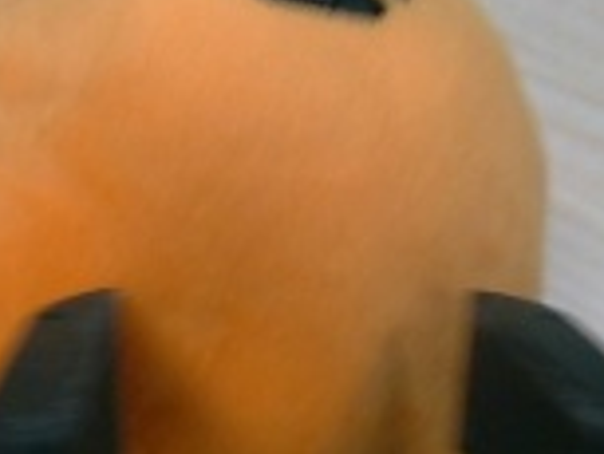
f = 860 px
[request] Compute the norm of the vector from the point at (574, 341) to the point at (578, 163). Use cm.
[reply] 15.9 centimeters.
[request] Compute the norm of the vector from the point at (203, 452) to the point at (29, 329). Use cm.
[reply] 2.6 centimeters.
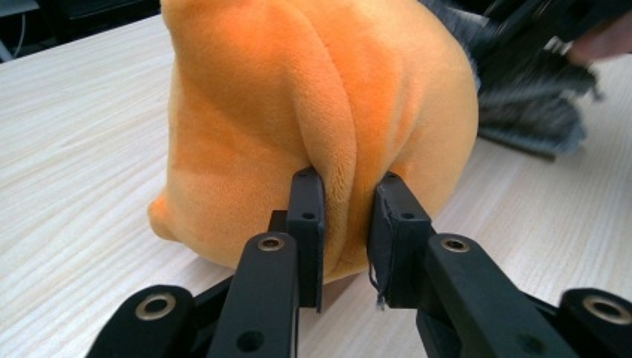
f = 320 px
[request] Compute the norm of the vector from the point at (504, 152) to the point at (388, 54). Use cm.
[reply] 15.4 centimeters.
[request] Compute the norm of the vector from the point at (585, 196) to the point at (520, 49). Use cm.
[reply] 9.9 centimeters.
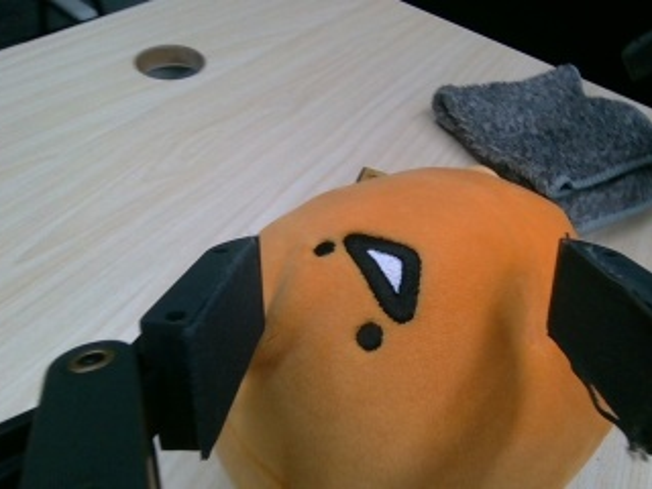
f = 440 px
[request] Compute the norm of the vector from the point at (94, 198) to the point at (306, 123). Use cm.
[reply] 13.9 centimeters.
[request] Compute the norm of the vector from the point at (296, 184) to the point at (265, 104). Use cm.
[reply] 8.3 centimeters.
